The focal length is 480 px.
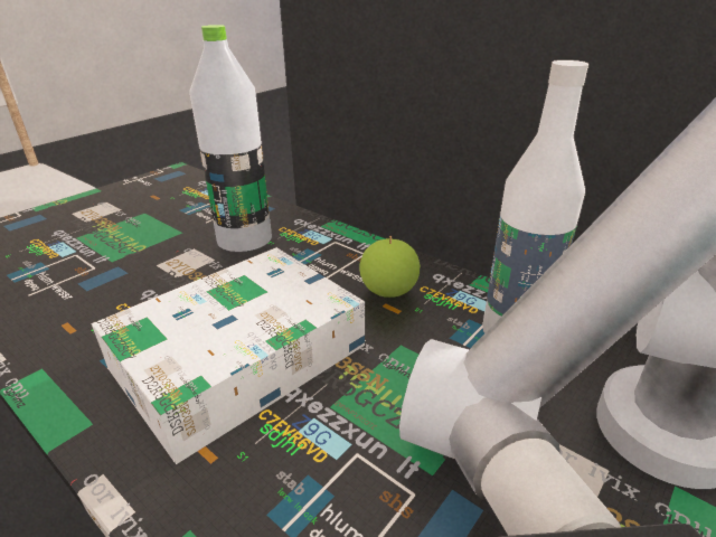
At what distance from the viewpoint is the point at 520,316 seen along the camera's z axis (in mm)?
359

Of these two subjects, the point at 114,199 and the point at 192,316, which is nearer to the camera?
the point at 192,316

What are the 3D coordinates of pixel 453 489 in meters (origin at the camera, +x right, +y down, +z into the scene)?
(0.081, 0.186, 0.408)

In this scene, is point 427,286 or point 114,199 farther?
point 114,199

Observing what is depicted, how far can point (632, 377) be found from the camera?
1.538ft

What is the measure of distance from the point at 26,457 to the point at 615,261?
56.56 inches

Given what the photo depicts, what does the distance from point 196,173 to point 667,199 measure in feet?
3.052

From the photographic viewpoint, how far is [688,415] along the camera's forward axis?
15.63 inches

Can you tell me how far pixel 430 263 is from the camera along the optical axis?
720 mm

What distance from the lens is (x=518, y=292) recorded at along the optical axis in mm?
517

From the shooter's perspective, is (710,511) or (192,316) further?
(192,316)

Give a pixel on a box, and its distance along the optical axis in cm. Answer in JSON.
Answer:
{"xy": [228, 346], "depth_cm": 46.8}

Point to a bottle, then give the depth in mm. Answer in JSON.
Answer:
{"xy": [229, 145], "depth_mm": 667}

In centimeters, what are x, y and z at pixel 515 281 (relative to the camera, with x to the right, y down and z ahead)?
(16.6, 1.4, 51.3)

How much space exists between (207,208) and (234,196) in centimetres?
20.8

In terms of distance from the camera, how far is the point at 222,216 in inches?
28.62

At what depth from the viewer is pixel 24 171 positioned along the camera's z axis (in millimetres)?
1653

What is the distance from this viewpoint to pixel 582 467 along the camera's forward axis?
425 millimetres

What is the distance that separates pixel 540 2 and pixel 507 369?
2.359 feet
